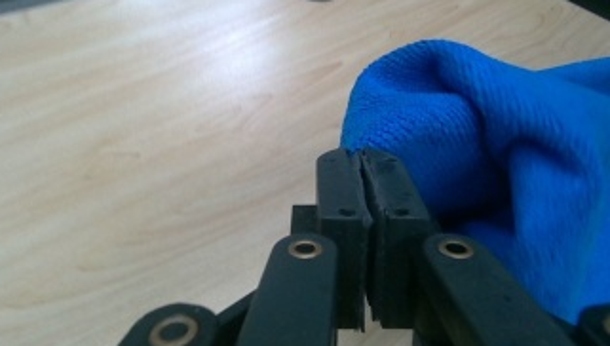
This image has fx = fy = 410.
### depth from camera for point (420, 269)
7 cm

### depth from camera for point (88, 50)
30 cm

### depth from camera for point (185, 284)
20 cm

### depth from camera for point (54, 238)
21 cm

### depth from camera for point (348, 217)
8 cm

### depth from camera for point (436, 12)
40 cm

